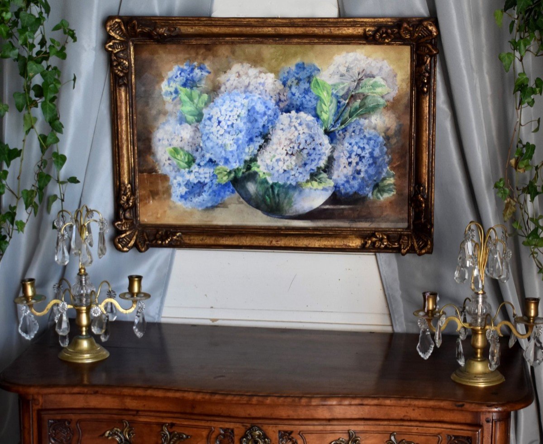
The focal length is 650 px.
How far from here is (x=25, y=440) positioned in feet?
6.59

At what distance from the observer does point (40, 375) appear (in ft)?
6.64

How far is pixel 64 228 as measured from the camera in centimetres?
218

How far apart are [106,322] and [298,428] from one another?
2.48 feet

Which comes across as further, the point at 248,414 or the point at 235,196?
the point at 235,196

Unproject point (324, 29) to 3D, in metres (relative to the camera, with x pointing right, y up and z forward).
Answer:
(0.19, 0.69, 2.34)

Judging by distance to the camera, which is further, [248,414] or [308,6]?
[308,6]

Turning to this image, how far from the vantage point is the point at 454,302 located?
2367 mm

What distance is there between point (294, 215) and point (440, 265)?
1.87ft

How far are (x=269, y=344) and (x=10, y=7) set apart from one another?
4.95 ft

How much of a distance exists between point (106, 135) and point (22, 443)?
3.67ft

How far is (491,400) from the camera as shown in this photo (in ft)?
6.06

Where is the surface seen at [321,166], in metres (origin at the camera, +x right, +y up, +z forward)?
(0.19, 0.21, 2.40)

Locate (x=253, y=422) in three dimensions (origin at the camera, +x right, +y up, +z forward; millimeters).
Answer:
(-54, -595, 1927)

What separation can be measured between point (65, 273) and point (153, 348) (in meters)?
0.51

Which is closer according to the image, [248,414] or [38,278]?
[248,414]

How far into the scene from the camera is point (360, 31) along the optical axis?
2.33 metres

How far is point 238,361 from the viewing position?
2.12 metres

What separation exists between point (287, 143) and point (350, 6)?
0.54 m

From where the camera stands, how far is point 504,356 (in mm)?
2164

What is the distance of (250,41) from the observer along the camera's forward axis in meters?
2.38
